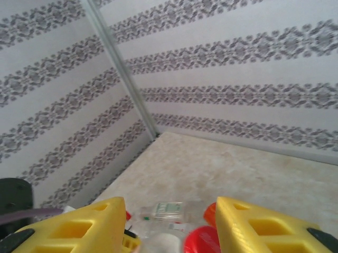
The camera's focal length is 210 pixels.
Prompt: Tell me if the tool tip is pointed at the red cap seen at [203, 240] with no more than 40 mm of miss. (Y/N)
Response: N

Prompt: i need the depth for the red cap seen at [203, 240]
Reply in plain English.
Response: Depth: 148 mm.

